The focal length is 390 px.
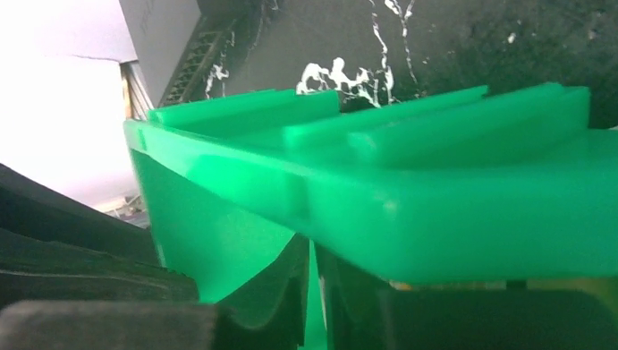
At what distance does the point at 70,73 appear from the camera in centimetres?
46.5

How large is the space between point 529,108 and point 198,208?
0.130 m

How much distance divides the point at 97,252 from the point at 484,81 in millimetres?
134

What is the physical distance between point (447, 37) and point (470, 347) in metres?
0.104

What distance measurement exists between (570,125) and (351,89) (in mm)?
87

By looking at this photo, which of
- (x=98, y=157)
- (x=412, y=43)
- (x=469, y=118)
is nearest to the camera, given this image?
(x=469, y=118)

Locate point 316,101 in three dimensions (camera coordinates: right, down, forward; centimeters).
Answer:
(0.3, -2.8, 15.0)

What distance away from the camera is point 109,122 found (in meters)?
0.552

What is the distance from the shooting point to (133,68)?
1.633 feet

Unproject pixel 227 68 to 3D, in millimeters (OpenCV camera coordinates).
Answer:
(-52, -67, 250)

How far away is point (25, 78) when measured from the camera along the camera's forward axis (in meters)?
0.441

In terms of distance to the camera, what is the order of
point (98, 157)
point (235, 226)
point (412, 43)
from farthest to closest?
point (98, 157)
point (235, 226)
point (412, 43)

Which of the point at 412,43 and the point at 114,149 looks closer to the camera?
the point at 412,43

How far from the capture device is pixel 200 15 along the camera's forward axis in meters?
0.199

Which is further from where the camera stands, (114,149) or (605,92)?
(114,149)

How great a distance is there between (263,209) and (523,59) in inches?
2.99

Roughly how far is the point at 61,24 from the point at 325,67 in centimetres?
38.3

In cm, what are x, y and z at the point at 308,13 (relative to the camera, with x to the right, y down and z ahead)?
(0.0, -6.8, 16.7)

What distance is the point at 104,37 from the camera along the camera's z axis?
0.451 meters

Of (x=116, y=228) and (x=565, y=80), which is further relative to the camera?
(x=116, y=228)

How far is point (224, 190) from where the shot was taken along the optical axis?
0.091 m

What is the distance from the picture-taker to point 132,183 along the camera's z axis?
2.232 feet

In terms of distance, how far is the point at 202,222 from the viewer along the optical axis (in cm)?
16.8
